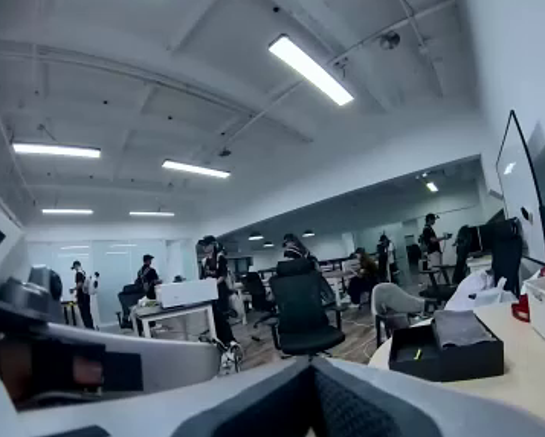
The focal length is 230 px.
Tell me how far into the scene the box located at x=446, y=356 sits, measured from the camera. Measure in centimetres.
33.7 centimetres
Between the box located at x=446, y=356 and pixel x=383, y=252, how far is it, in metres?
4.136 metres
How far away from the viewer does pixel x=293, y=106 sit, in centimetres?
351.9 centimetres
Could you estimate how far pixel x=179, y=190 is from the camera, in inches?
251.1 inches
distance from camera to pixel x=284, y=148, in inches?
192.4 inches
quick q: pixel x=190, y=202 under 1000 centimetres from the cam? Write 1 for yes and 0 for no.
1
